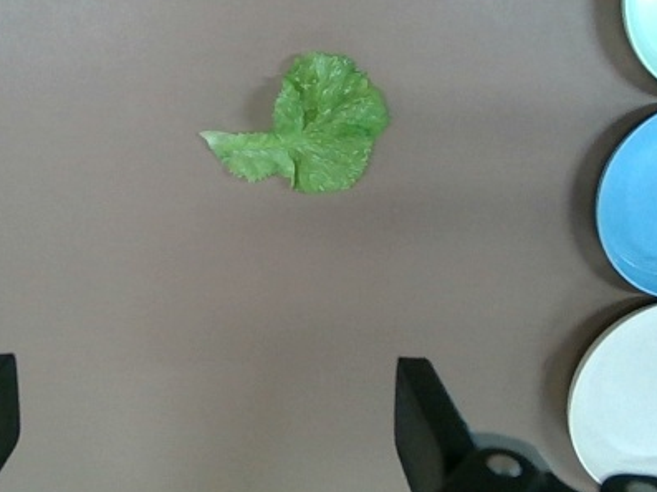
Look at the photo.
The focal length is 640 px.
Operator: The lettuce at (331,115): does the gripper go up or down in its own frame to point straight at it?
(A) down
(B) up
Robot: (B)
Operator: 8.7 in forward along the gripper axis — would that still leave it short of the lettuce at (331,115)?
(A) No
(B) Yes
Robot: (B)
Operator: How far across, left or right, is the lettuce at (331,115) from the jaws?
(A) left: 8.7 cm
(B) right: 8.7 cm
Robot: (B)
